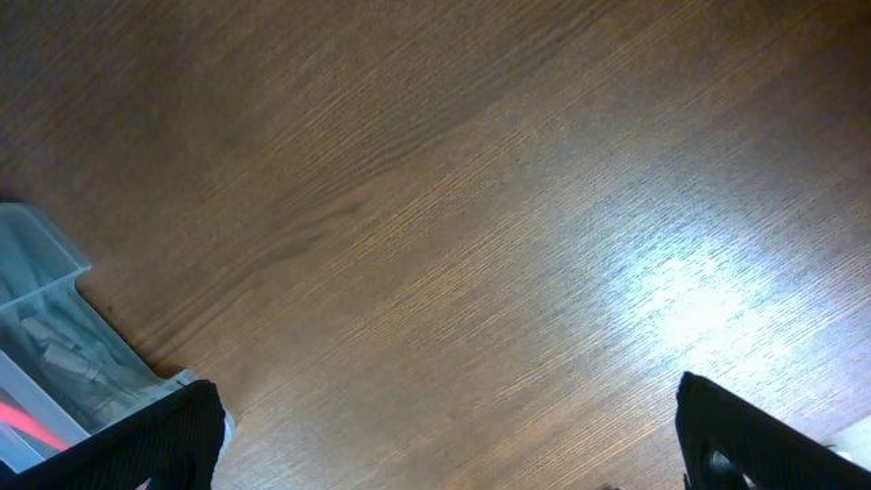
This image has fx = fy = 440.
**Please say distance from gripper finger tip until the container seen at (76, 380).**
~35.8 centimetres

